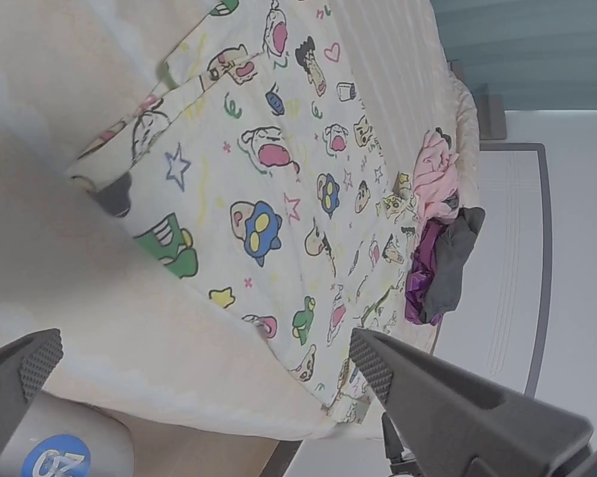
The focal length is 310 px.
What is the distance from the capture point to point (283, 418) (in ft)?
1.152

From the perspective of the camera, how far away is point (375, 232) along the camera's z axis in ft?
1.606

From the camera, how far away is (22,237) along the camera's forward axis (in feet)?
0.335

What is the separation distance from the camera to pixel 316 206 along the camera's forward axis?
31.7 centimetres

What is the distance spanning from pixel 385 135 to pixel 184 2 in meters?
0.404

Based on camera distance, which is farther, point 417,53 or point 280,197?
point 417,53

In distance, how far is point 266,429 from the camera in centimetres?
34.2

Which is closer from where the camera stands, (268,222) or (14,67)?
(14,67)

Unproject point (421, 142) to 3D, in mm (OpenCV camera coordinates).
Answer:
(307, -222, 740)

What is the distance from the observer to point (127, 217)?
136 millimetres

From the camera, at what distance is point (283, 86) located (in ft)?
0.823

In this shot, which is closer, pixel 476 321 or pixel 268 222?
pixel 268 222

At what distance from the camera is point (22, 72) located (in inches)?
3.41

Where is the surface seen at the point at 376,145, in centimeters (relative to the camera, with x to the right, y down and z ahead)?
(11.7, -13.1, 44.9)

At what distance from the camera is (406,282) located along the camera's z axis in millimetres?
737

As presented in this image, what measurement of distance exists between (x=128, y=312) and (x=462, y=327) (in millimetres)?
1461

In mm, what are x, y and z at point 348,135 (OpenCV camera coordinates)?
(66, -125, 379)

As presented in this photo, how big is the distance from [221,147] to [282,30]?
14.7cm

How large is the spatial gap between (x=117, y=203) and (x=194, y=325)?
0.108m

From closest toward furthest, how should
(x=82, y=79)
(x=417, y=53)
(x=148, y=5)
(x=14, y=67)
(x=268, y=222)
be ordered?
(x=14, y=67), (x=82, y=79), (x=148, y=5), (x=268, y=222), (x=417, y=53)

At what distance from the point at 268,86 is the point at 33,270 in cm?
21.1

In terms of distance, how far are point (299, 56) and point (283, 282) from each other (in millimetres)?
211

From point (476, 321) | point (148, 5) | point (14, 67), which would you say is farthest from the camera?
point (476, 321)
